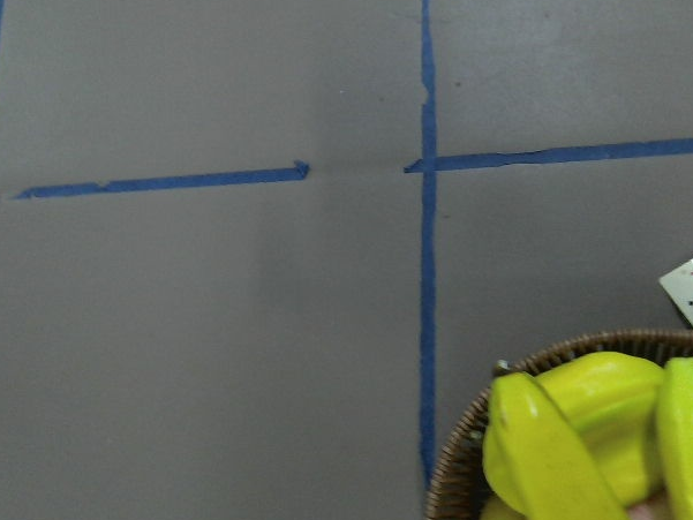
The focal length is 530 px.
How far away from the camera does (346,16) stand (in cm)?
40.5

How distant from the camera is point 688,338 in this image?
0.906ft

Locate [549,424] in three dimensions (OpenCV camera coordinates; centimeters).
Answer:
(8.6, 7.0, 22.8)

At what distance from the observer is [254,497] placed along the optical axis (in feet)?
1.187

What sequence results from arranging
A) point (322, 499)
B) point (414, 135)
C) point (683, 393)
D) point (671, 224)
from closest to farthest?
point (683, 393) < point (671, 224) < point (322, 499) < point (414, 135)

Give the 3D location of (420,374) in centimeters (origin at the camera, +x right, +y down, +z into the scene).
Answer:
(4.8, 7.5, 34.9)

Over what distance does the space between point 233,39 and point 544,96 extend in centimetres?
24.3

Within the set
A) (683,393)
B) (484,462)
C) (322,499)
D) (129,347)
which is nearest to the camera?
(683,393)

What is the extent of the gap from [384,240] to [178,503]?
0.770 feet

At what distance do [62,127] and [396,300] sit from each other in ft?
1.061

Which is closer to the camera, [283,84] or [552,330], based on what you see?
[552,330]

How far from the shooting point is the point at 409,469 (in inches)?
13.41

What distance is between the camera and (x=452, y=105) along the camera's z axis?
37.3cm

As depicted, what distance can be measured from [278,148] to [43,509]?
325mm

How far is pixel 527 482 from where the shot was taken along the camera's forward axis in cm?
22.6

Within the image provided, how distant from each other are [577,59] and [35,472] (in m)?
0.495

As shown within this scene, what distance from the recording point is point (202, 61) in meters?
0.430

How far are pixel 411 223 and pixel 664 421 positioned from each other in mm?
189

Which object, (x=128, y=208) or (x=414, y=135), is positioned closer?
(x=414, y=135)

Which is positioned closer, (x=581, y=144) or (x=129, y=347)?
(x=581, y=144)

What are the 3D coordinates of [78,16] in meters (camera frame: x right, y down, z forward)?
(-0.238, -0.216, 0.469)

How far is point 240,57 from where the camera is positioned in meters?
0.422

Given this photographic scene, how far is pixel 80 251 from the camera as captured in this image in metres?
0.428
